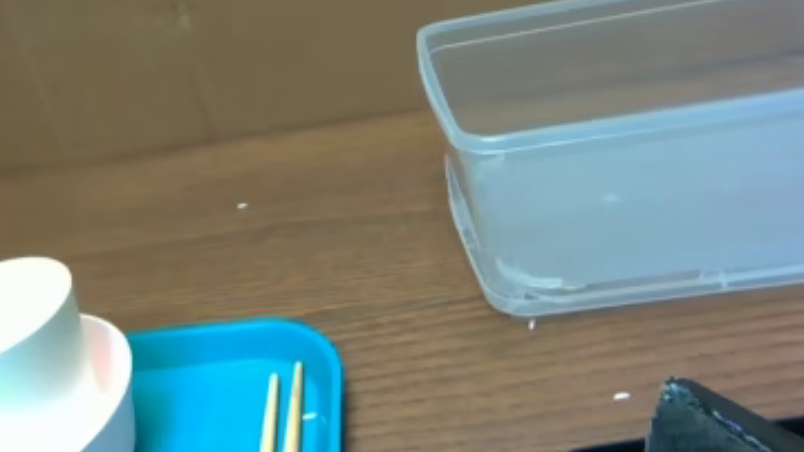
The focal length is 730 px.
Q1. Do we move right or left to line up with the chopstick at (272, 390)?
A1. Confirmed: left.

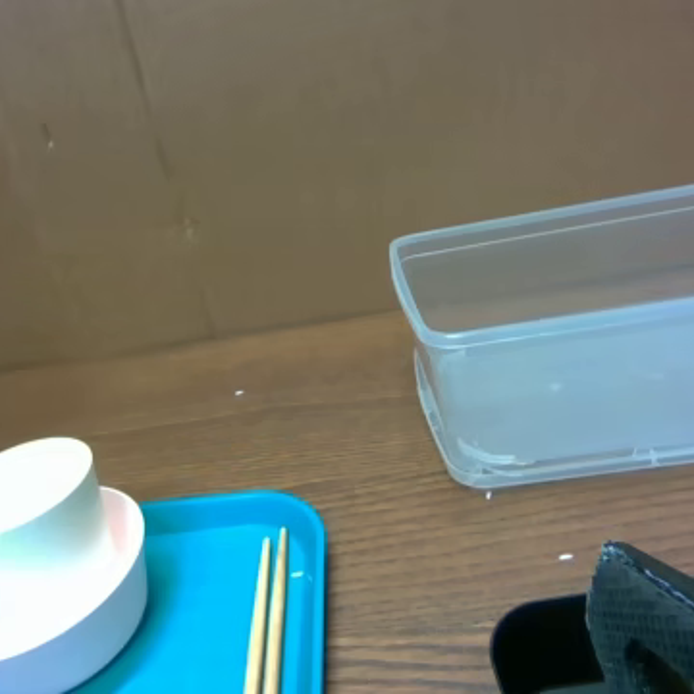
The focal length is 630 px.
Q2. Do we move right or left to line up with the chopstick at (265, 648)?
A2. Confirmed: left.

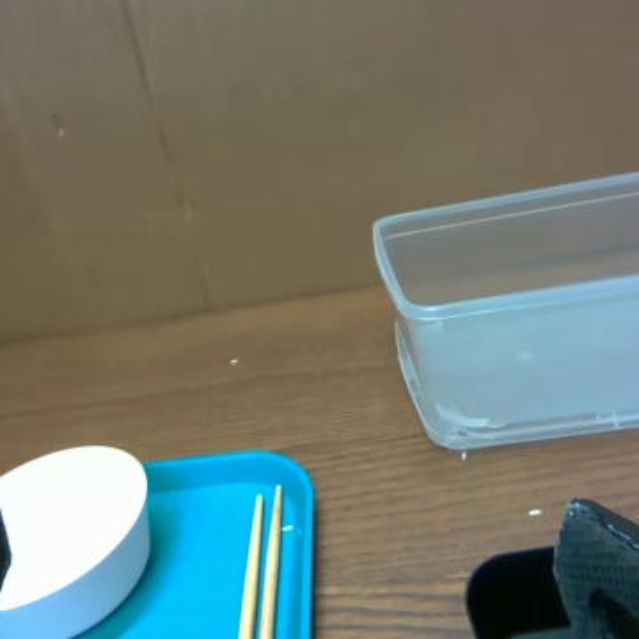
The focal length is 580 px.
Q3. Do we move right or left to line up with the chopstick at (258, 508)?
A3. Confirmed: left.

